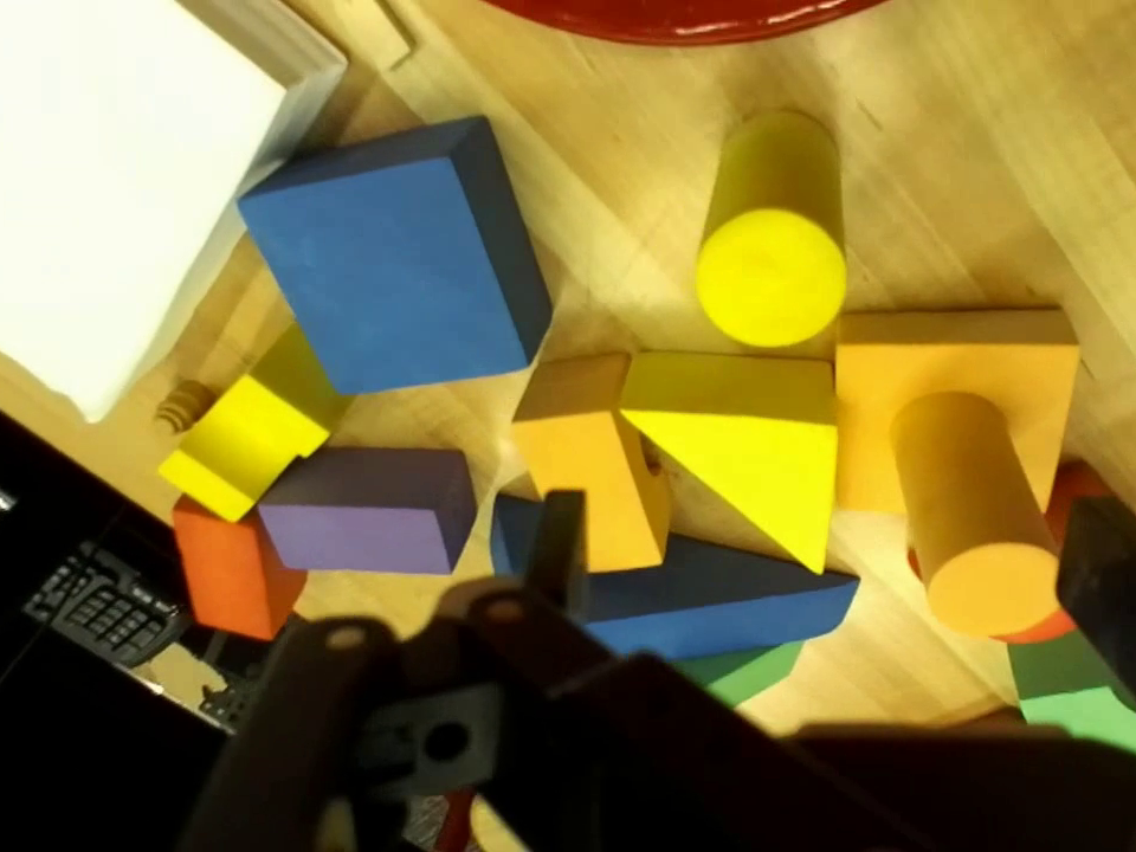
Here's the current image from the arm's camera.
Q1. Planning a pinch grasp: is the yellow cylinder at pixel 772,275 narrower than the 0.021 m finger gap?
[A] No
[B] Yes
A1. A

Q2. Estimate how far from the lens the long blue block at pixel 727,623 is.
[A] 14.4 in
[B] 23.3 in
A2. A

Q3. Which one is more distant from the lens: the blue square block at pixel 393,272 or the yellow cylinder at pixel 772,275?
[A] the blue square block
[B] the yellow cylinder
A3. A

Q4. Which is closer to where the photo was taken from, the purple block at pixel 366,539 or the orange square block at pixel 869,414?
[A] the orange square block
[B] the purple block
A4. A

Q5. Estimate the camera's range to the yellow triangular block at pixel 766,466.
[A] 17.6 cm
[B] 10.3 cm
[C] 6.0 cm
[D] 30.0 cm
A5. D

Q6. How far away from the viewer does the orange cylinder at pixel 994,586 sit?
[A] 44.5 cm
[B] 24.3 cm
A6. B

